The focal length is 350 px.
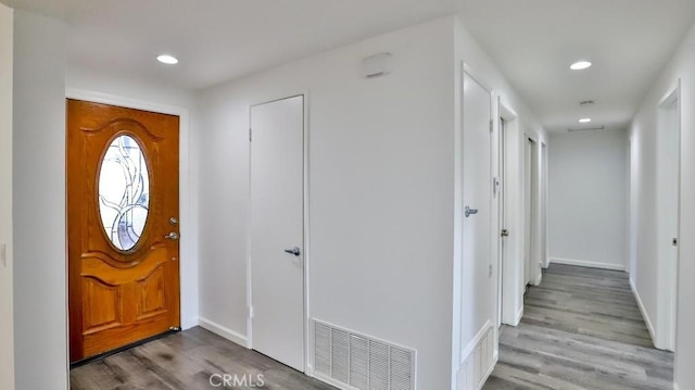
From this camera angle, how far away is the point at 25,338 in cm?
186

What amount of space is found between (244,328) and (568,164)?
6.22 m

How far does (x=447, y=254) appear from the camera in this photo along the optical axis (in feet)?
6.40

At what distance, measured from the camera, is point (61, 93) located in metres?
1.98

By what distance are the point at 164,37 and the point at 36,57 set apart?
0.67 m

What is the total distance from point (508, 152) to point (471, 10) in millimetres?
2009

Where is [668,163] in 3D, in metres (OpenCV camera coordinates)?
(2.66, -0.26, 2.92)

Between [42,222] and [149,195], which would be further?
[149,195]

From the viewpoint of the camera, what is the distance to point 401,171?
6.93 ft

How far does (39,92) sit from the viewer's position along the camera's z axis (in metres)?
1.91

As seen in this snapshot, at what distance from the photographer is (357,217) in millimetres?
2320

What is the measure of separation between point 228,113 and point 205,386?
2.25 m

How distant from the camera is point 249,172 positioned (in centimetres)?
306

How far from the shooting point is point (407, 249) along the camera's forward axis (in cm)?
209

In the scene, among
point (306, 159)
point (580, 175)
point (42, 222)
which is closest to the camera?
point (42, 222)

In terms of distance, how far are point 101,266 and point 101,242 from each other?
0.20 meters

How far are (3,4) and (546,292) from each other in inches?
228

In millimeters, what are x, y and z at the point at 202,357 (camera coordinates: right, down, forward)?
(-1198, 1346, 2912)

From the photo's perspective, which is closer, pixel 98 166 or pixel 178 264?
pixel 98 166

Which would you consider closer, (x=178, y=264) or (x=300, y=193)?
(x=300, y=193)

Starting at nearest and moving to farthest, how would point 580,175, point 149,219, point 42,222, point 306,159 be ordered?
point 42,222
point 306,159
point 149,219
point 580,175

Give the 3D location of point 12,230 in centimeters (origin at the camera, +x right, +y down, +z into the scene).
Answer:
(-173, 19, 182)

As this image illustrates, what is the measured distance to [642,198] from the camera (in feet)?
12.9
